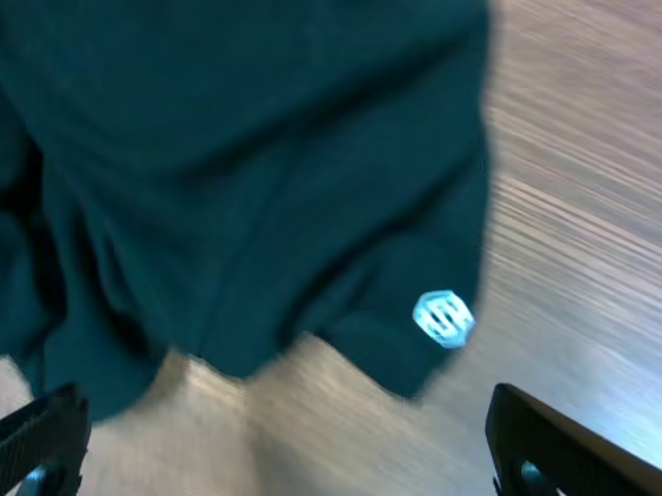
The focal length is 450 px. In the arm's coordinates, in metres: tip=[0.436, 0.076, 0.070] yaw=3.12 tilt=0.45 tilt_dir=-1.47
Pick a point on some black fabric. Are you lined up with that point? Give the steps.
Black fabric: pixel (178, 172)
Going straight down, the gripper lands at: (299, 350)
Offset right in the image ≈ -0.035 m
Offset up in the image ≈ 0.055 m
Image right, in the arm's axes = (cos(yaw), sin(yaw)) = (cos(3.12), sin(3.12)) = (-1.000, 0.022)
Image up, in the arm's axes = (-sin(yaw), cos(yaw)) = (-0.022, -1.000)
Move = offset right · image right + offset up · image up = -0.035 · (-1.000, 0.022) + 0.055 · (-0.022, -1.000) = (0.034, -0.056) m
Goal = tip + move = (0.436, 0.076) + (0.034, -0.056) = (0.470, 0.020) m
Length of the move = √(0.034² + (-0.056)²) = 0.066 m
Lined up (within 0.02 m)? 0.066 ≥ 0.02, so no
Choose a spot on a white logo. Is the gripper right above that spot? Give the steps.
White logo: pixel (443, 316)
Going straight down, the gripper lands at: (299, 350)
Offset right in the image ≈ 0.049 m
Offset up in the image ≈ 0.011 m
Image right, in the arm's axes = (cos(yaw), sin(yaw)) = (cos(3.12), sin(3.12)) = (-1.000, 0.022)
Image up, in the arm's axes = (-sin(yaw), cos(yaw)) = (-0.022, -1.000)
Move = offset right · image right + offset up · image up = 0.049 · (-1.000, 0.022) + 0.011 · (-0.022, -1.000) = (-0.049, -0.010) m
Goal = tip + move = (0.436, 0.076) + (-0.049, -0.010) = (0.387, 0.066) m
Length of the move = √((-0.049)² + (-0.010)²) = 0.050 m
Lined up (within 0.02 m)? 0.050 ≥ 0.02, so no
